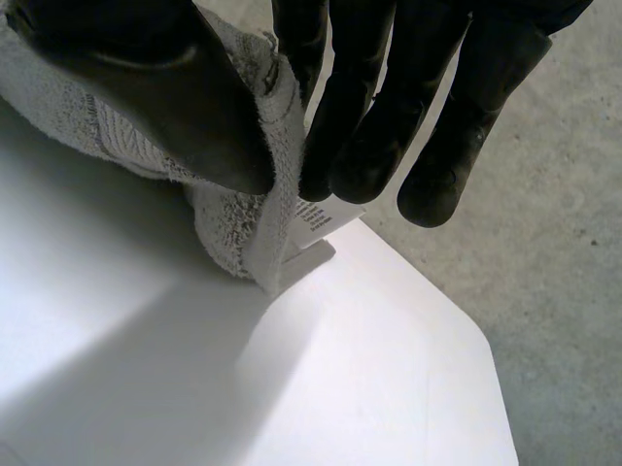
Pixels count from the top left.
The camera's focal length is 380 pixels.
- the spot at pixel <188, 387> range from camera: 209 mm
- depth at the spot at pixel <307, 302>: 347 mm
- measured distance the spot at pixel <584, 47> to the spot at pixel <188, 387>: 606 mm
